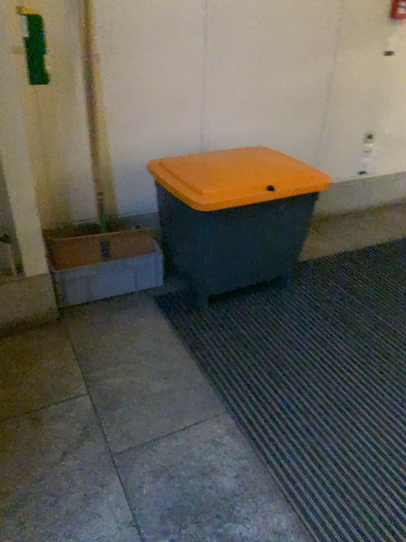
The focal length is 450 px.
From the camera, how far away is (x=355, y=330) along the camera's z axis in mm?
2324

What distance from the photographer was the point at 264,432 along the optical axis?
1.75 m

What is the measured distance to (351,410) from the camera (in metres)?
1.86

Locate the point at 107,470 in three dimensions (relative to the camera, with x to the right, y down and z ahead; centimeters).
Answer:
(-33, 72, 158)

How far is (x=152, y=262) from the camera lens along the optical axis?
2.52 m

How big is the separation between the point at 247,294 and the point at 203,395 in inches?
31.6

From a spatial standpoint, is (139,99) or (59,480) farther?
(139,99)

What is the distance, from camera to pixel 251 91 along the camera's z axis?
2.69 metres

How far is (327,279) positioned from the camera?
9.01ft

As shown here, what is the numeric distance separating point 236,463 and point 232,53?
211 centimetres

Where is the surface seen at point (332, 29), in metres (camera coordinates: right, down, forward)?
(0.79, -1.42, 2.72)

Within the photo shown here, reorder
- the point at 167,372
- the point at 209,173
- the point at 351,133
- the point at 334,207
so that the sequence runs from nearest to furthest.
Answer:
the point at 167,372 → the point at 209,173 → the point at 351,133 → the point at 334,207

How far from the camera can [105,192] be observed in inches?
95.3

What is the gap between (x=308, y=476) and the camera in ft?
5.21

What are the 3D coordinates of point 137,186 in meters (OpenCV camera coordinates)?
(-0.39, -0.47, 2.68)

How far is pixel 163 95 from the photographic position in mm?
2467

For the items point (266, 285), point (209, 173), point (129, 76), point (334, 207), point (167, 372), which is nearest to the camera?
point (167, 372)

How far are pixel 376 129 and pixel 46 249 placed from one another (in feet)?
8.03

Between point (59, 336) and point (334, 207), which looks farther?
point (334, 207)

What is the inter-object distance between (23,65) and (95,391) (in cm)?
153

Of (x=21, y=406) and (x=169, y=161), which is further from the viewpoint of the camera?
(x=169, y=161)

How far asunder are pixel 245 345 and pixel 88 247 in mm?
982

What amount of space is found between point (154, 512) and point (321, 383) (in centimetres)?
92
